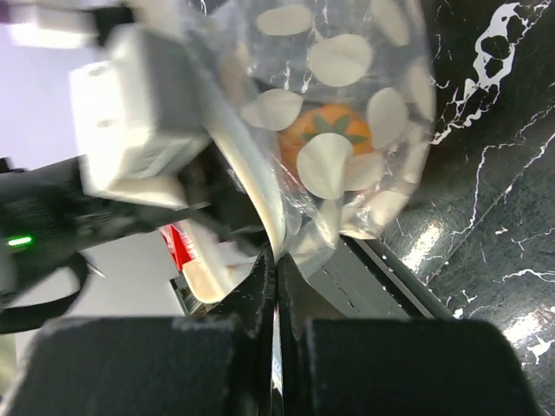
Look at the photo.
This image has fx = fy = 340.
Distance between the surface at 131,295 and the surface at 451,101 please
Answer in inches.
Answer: 95.1 inches
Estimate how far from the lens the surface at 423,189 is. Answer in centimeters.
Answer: 26.0 centimeters
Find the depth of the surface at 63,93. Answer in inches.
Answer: 24.9 inches
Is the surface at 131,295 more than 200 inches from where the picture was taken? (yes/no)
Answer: No
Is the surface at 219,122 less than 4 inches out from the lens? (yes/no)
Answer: No
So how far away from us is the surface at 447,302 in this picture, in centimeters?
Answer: 27.8 centimeters
